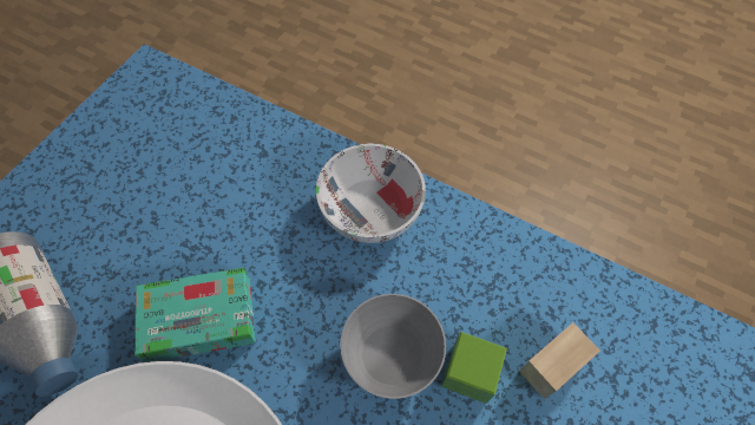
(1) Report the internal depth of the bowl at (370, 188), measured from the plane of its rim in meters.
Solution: 0.034 m
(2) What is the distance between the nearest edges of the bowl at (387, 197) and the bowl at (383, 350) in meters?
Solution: 0.051 m
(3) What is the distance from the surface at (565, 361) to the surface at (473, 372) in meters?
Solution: 0.074 m
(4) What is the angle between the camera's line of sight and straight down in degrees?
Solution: 29 deg
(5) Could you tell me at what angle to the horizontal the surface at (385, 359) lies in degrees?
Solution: 0 deg
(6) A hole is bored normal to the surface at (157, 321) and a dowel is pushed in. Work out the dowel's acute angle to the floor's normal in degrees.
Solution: 0 deg
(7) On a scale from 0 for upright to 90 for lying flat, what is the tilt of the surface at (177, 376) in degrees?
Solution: 52 deg
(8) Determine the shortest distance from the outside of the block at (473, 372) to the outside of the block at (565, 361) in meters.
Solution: 0.019 m
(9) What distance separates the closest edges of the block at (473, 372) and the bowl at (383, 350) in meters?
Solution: 0.005 m
